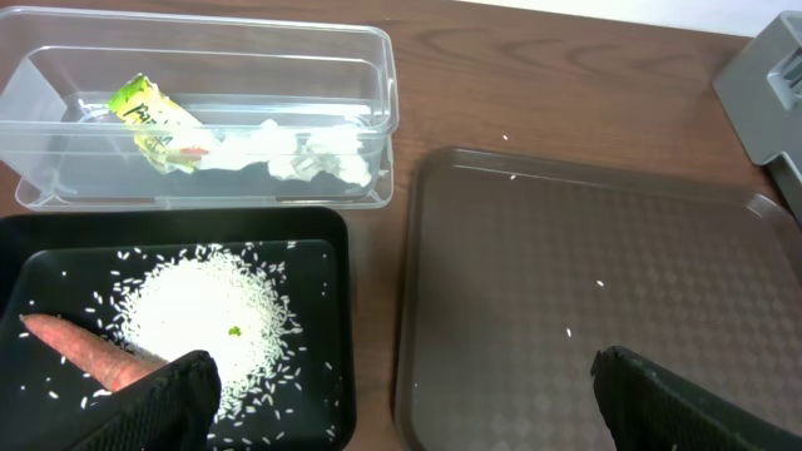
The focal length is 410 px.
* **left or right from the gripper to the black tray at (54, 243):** left
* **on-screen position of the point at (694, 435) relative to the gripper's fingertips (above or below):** below
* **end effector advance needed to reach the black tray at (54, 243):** 219 millimetres
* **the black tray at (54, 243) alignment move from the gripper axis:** left by 287 millimetres, down by 86 millimetres
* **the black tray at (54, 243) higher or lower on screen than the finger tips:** higher
